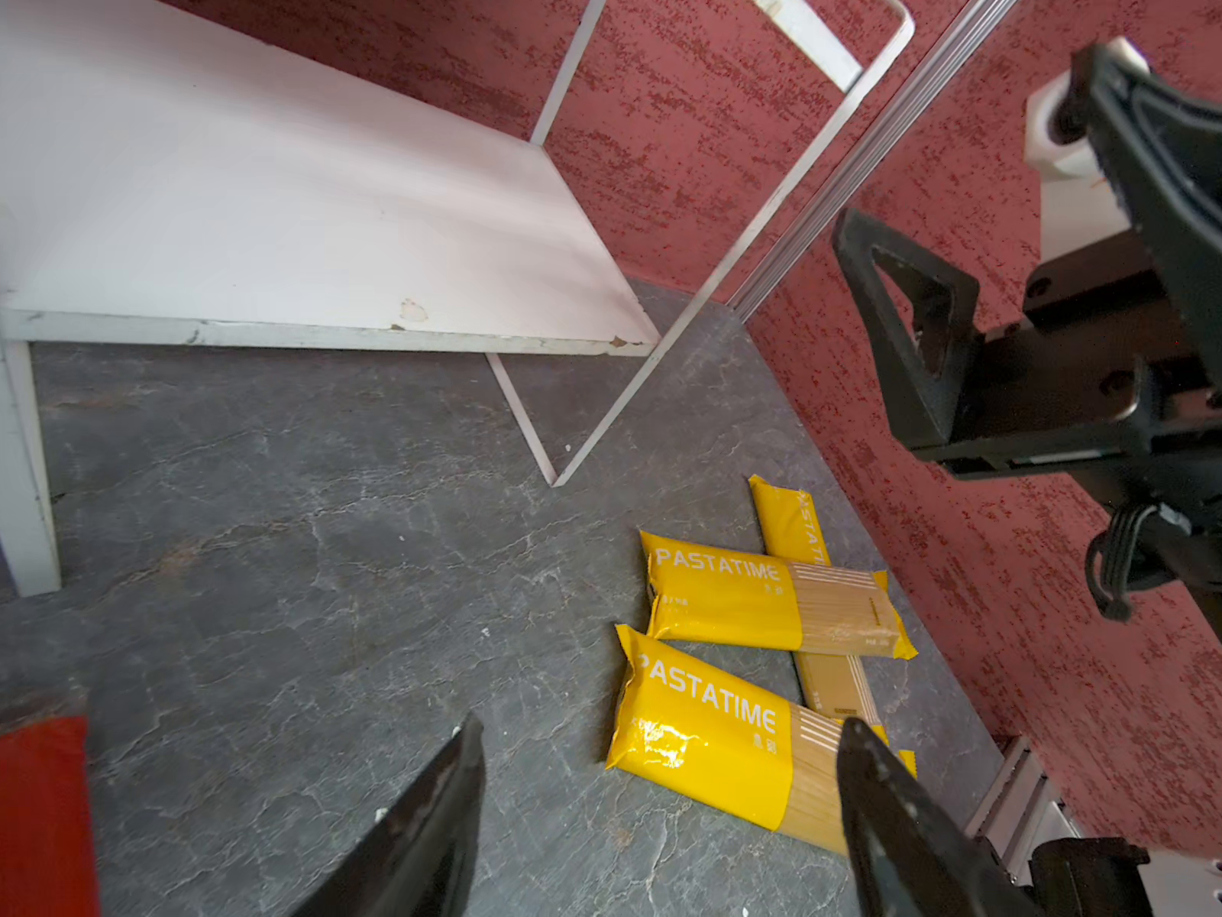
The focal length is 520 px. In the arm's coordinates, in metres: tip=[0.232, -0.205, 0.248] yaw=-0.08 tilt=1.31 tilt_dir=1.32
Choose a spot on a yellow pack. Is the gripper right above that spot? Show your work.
Yellow pack: at (709, 733)
Where the gripper would land: (359, 914)
Gap right in the image ≈ 0.187 m
Gap up in the image ≈ 0.098 m
Image right, in the arm's axes = (cos(yaw), sin(yaw)) = (cos(-0.08), sin(-0.08)) = (0.997, -0.080)
Image up, in the arm's axes = (-sin(yaw), cos(yaw)) = (0.080, 0.997)
Move = gap right × image right + gap up × image up = 0.187 × (0.997, -0.080) + 0.098 × (0.080, 0.997) = (0.194, 0.083) m
New position = tip + move = (0.232, -0.205) + (0.194, 0.083) = (0.426, -0.122) m
Length of the move = √(0.194² + 0.083²) = 0.211 m
Lined up (within 0.02 m)? 0.211 ≥ 0.02, so no
